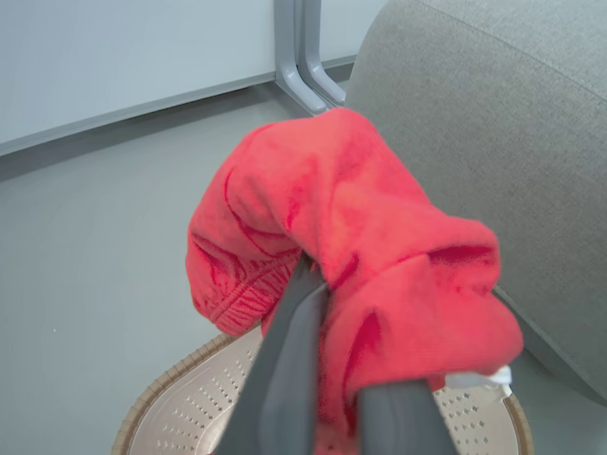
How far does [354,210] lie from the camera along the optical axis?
81mm

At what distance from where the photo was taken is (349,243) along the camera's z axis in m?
0.08

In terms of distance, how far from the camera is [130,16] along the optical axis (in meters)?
0.50

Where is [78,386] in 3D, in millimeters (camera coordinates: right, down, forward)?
(-286, 202, 394)

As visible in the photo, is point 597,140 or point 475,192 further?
point 475,192

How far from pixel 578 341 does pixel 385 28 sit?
0.42 meters

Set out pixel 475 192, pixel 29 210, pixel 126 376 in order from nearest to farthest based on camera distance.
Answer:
pixel 475 192
pixel 126 376
pixel 29 210

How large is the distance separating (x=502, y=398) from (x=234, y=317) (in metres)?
0.26

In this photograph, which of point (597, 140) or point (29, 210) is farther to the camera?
point (29, 210)

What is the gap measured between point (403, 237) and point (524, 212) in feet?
0.94

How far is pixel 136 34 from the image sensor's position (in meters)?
0.52

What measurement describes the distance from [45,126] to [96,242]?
220mm

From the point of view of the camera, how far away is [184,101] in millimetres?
639

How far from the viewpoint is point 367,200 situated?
8.2cm

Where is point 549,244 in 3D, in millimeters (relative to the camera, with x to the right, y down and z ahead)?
(237, 16, 275)

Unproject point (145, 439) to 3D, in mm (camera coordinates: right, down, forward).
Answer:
(-128, 172, 247)

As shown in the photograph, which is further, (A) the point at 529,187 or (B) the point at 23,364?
(B) the point at 23,364

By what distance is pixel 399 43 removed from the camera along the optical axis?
362 millimetres

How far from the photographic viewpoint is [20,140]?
1.760 ft

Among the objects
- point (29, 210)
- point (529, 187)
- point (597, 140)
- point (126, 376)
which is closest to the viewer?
point (597, 140)

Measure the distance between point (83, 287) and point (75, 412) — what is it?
6.89 inches

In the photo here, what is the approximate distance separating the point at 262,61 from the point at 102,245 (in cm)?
47.4

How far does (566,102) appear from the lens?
245 millimetres
